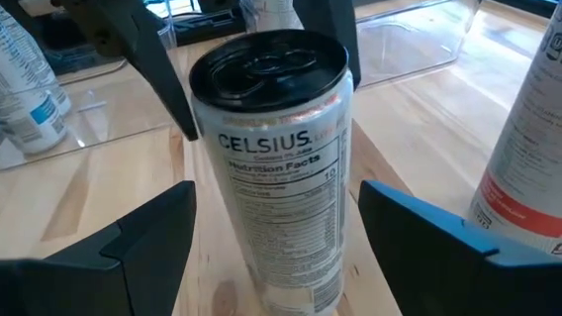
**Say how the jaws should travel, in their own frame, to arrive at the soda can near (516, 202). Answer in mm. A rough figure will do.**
136 to the right, 40 down, 56 forward

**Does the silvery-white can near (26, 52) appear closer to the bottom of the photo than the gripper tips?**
no

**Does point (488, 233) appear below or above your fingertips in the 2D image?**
below

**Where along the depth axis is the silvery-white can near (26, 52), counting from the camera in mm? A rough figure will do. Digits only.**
347

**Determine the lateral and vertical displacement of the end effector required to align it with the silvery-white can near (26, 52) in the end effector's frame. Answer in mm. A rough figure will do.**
257 to the left, 21 up

